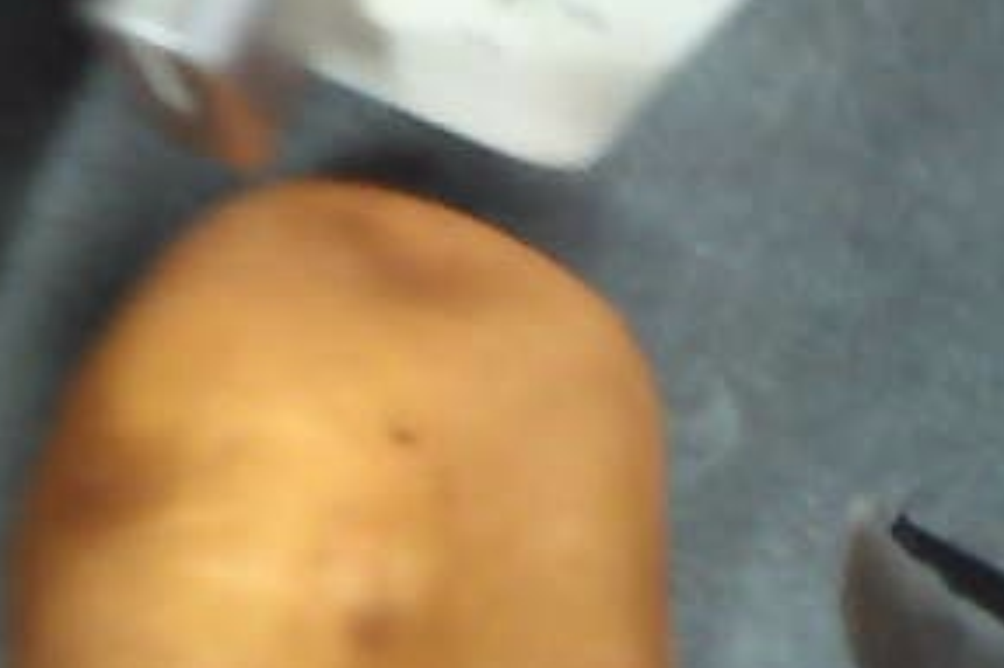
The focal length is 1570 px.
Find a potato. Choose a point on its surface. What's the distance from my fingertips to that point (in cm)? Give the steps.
Where the fingertips would meet: pixel (332, 539), depth ≈ 13.4 cm
Potato: pixel (341, 627), depth ≈ 12.8 cm
Forward = object depth − fingertip depth = 12.8 − 13.4 = -0.6 cm
Right of the fingertips ≈ 0.1 cm
Down from the fingertips ≈ 0.6 cm
Distance = √(forward² + right² + down²) = √((-0.6)² + 0.1² + 0.6²) = 0.9 cm
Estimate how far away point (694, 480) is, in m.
0.18
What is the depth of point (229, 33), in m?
0.10
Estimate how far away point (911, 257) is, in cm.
19.0
